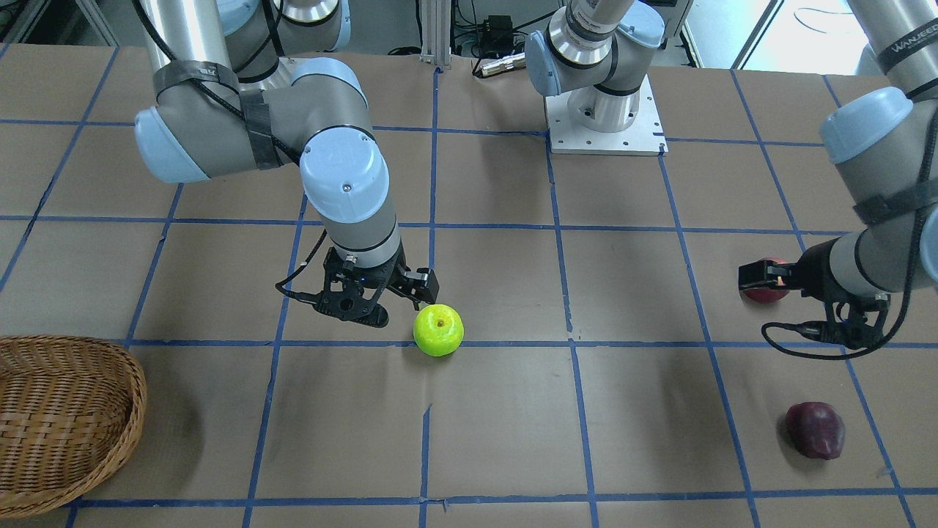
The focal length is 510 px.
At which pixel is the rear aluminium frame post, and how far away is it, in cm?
(435, 50), 116.0 cm
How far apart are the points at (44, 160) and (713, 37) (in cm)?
275.4
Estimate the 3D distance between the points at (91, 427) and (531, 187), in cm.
83.3
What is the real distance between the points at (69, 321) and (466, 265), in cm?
66.5
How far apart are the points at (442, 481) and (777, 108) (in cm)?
109.7
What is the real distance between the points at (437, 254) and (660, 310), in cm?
41.1
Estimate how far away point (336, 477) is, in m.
0.745
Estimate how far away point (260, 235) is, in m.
0.943
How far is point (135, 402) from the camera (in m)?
0.718
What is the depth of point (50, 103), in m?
1.087
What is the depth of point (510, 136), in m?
1.093
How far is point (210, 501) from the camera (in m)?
0.719
